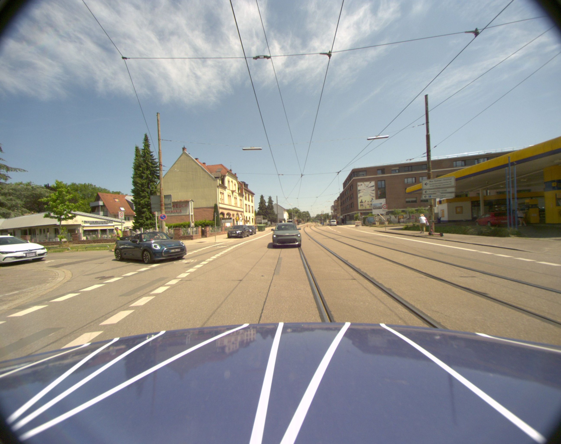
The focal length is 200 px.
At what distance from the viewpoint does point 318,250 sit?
11153 mm

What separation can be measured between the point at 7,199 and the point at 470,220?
8379 centimetres

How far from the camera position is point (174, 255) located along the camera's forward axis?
900cm

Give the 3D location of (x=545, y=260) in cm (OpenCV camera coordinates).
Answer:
(891, 124, 664)

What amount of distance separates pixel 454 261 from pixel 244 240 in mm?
17094

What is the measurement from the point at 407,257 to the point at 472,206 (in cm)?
2941

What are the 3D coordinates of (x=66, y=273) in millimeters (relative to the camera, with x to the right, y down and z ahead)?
(-8660, 1986, 7925)

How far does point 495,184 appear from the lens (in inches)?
960

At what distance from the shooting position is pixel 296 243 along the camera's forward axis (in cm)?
1283

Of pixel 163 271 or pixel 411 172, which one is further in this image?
pixel 411 172

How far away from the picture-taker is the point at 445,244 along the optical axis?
11469mm

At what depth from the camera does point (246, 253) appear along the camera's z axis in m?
11.4

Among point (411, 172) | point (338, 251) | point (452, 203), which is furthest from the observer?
point (411, 172)

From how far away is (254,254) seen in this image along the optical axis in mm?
10586

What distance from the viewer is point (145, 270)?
792cm

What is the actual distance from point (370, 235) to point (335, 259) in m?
11.7

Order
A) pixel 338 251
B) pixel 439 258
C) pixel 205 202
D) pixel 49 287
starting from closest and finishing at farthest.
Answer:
1. pixel 49 287
2. pixel 439 258
3. pixel 338 251
4. pixel 205 202

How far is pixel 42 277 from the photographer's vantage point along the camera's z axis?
7263mm

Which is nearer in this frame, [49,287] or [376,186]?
[49,287]

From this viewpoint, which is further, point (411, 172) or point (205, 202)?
point (411, 172)

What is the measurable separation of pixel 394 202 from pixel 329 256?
5896cm

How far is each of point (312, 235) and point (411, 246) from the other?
11.8 metres

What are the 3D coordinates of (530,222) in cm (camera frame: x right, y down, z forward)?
(2231, -14, 1769)
